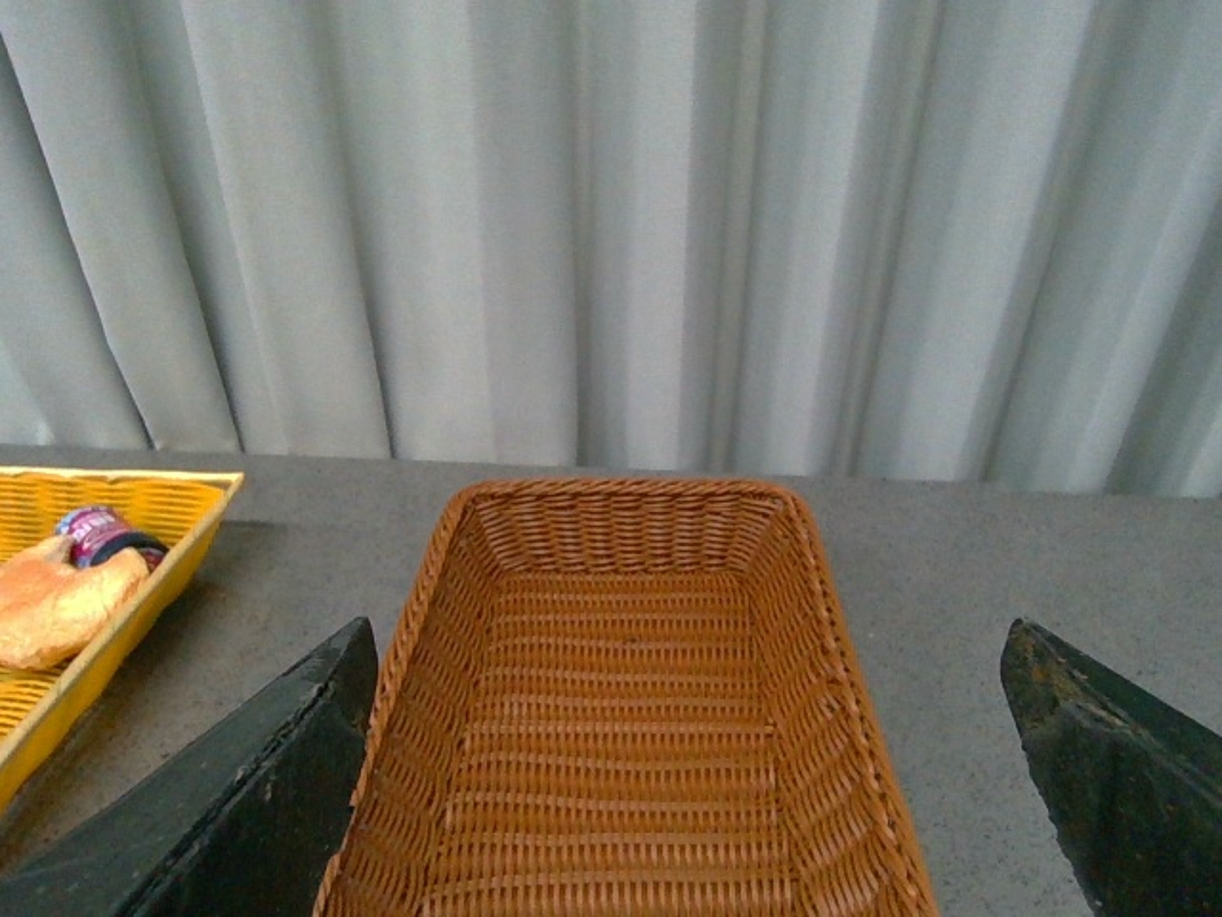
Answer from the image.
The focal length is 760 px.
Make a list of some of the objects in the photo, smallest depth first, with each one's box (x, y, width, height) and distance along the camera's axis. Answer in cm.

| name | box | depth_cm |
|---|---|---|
| brown wicker basket | [315, 480, 621, 437] | 44.1 |
| orange plush toy | [0, 535, 149, 134] | 44.3 |
| purple cylindrical can | [55, 506, 113, 63] | 50.4 |
| yellow basket | [0, 466, 242, 342] | 55.3 |
| gray curtain | [0, 0, 1222, 495] | 58.4 |

